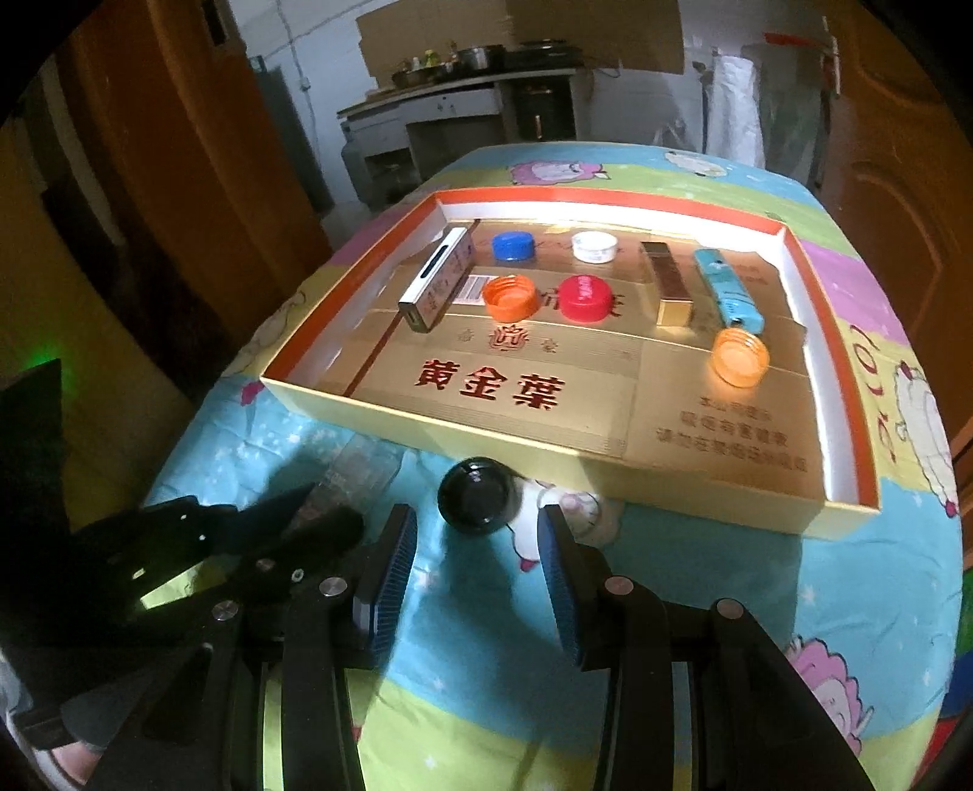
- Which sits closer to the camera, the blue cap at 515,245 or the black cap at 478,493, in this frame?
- It looks like the black cap is nearer.
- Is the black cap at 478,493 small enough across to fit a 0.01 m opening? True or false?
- False
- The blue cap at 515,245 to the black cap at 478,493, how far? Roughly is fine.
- My estimate is 17 cm.
